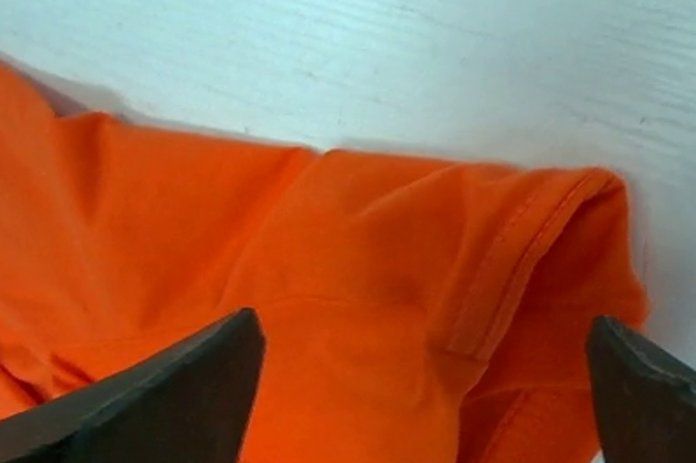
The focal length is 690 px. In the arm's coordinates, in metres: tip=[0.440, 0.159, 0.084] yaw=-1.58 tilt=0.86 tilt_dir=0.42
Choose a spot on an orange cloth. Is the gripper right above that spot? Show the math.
Orange cloth: pixel (425, 296)
Spot straight below the gripper: (495, 298)
Gap right in the picture ~ -0.026 m
Gap up in the picture ~ -0.003 m
Picture right, in the arm's axes = (cos(yaw), sin(yaw)) = (cos(-1.58), sin(-1.58)) = (-0.009, -1.000)
Picture up, in the arm's axes = (-sin(yaw), cos(yaw)) = (1.000, -0.009)
Move = gap right * picture right + gap up * picture up = -0.026 * (-0.009, -1.000) + (-0.003) * (1.000, -0.009) = (-0.003, 0.026) m
New position = tip + move = (0.440, 0.159) + (-0.003, 0.026) = (0.437, 0.185) m
Length of the move = sqrt((-0.003)**2 + 0.026**2) = 0.026 m
Lined up (within 0.02 m)? 0.026 >= 0.02, so no
